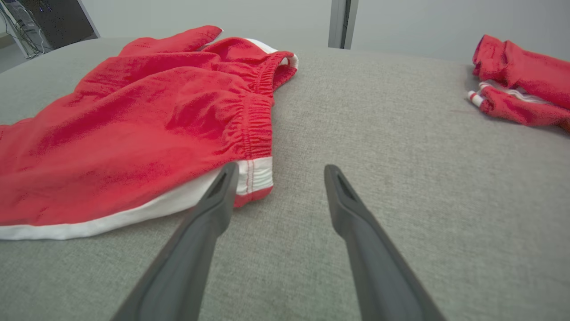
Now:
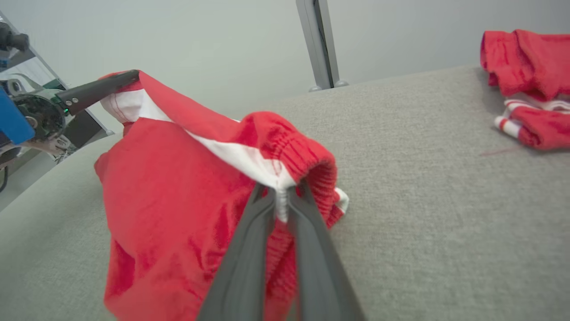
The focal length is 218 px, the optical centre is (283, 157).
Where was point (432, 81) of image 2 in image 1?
[431, 63]
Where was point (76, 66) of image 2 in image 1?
out of view
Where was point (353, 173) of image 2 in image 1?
[358, 101]
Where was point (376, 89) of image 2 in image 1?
[387, 57]
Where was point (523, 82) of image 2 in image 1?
[497, 70]
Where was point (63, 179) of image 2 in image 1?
[68, 59]
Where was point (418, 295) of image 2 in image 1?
[389, 168]
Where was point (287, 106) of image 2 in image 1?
[307, 50]
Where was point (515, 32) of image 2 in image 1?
[506, 42]
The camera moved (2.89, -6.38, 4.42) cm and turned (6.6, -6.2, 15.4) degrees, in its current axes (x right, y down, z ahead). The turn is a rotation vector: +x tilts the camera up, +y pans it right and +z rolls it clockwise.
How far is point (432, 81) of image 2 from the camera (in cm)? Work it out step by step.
Same point in image 1: (431, 63)
Lens distortion: small
Corrected for the turn = (431, 63) rotated by (-6.6, 6.2, -15.4) degrees = (430, 46)
Parallax in y = 46 − 81 = -35 px
Pixels from centre = 46 − 157 = -111 px
Depth = (focal length × move down − pixels from centre × move ahead) / parallax = (218 × (-6.38) − (-111) × 4.42) / (-35) = (-1390.84 − (-490.62)) / (-35) = -900.22 / (-35) = 25.7 cm
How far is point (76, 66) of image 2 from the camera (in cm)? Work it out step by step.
Same point in image 1: out of view, so can't triangulate
Depth ≈ 75.9 cm
